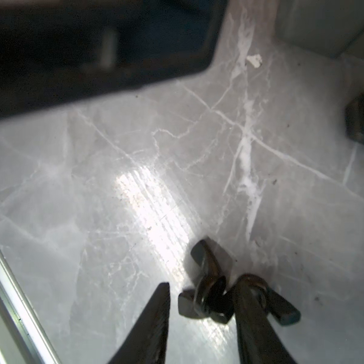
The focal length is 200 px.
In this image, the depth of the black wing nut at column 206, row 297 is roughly 9.7 cm.
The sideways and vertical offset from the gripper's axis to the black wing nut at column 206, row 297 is 0.3 cm right and 0.5 cm down.
